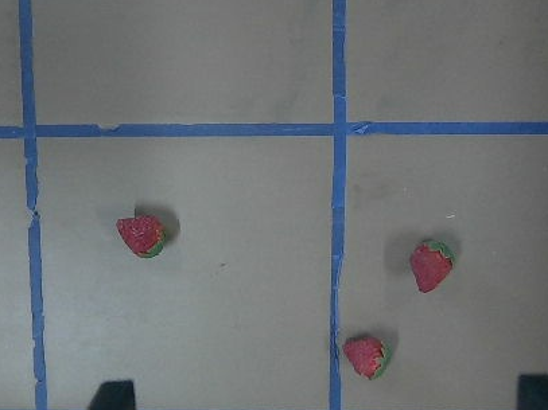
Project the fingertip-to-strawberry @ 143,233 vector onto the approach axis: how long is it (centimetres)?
31.2 cm
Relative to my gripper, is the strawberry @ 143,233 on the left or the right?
left
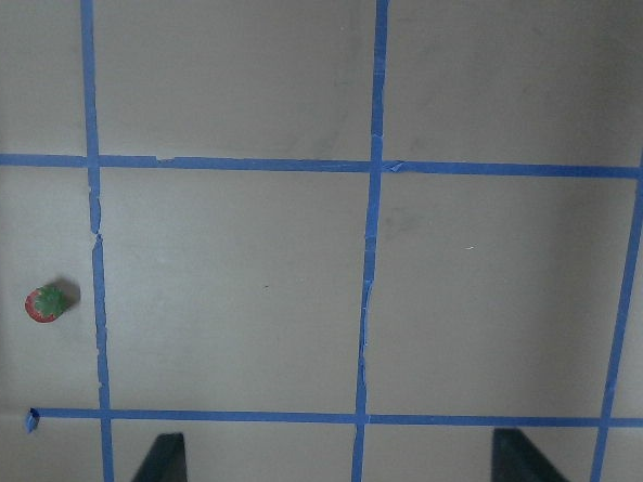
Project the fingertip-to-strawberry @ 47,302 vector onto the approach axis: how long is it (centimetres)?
26.8 cm
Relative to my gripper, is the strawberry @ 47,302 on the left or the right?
left
